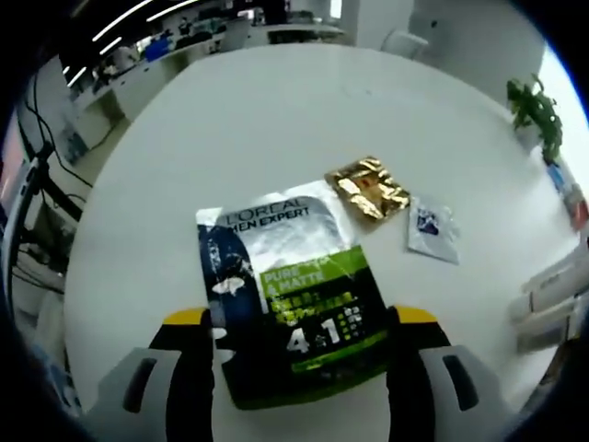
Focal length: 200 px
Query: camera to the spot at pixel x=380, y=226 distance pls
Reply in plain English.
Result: 15.0 centimeters or so.
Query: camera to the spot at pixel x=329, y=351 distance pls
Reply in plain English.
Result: 10.3 centimeters or so.
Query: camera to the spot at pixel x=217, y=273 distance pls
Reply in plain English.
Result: 12.8 centimeters or so.
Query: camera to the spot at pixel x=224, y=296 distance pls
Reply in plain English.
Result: 12.0 centimeters or so.
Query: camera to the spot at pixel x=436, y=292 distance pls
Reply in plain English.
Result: 12.0 centimeters or so.
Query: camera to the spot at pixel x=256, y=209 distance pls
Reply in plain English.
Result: 15.5 centimeters or so.
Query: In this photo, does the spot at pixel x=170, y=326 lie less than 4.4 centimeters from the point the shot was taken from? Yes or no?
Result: No.
